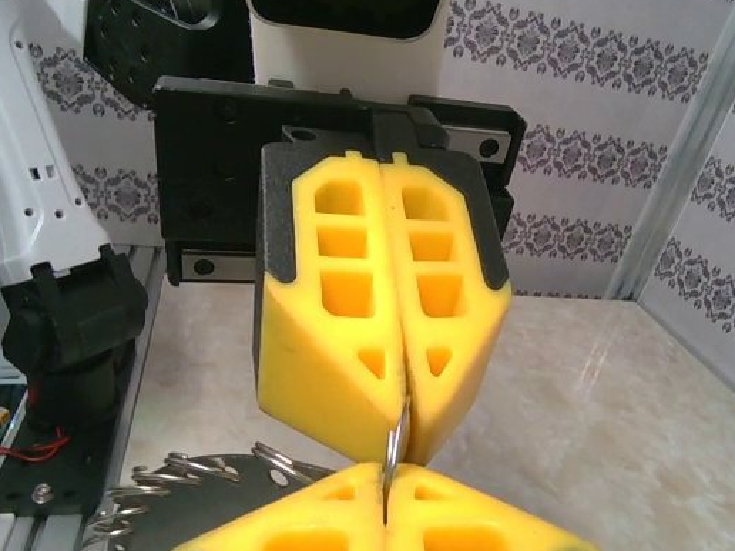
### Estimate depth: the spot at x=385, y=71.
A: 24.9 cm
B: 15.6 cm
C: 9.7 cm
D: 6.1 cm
B

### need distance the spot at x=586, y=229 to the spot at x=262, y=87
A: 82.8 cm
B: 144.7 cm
A

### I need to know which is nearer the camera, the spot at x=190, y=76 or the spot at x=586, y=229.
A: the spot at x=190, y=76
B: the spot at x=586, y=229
A

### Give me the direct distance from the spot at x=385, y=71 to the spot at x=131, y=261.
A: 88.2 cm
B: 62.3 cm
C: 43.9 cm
B

